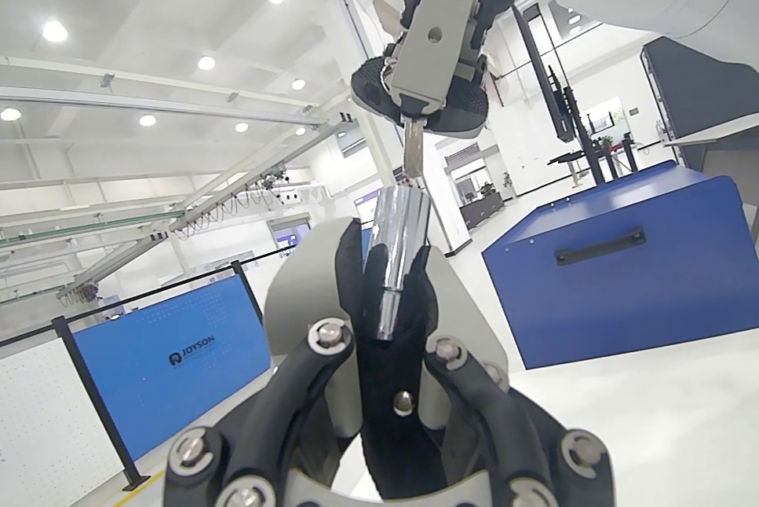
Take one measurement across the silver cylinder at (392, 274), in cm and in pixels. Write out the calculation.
Real size ≈ 5.2 cm
Endpoints: (381, 340), (408, 186)
Size in the image = √((408 - 381)² + (340 - 186)²) = 156 px
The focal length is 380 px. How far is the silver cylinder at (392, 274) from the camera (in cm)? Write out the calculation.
Distance = focal length · real size / size in the image = 380 · 5.2 / 156 = 12.7 cm
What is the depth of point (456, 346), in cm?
9.2
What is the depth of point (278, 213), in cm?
667.8
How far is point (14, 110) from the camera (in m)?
3.435
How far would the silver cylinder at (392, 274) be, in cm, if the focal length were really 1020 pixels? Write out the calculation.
Distance = focal length · real size / size in the image = 1020 · 5.2 / 156 = 34.0 cm
